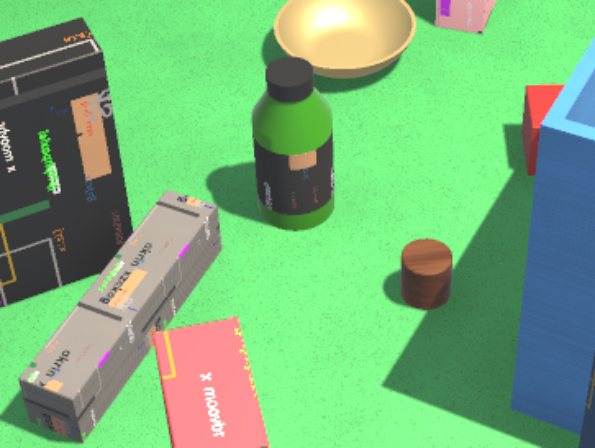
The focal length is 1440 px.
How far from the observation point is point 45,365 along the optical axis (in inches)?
32.76

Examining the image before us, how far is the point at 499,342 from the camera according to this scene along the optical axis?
887mm

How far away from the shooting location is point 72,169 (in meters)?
0.872

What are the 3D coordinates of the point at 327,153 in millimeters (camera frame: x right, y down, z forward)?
(19, -45, 928)

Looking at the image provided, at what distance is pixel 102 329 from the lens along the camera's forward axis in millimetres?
850

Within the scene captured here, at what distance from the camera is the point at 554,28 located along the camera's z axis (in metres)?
1.104

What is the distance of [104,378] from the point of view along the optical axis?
0.843 metres

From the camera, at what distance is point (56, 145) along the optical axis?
0.854 m

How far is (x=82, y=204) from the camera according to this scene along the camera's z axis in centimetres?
89.4

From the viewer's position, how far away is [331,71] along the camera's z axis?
1.040 metres

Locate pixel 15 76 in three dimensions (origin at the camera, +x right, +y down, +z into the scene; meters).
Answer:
(-0.160, -0.084, 0.811)
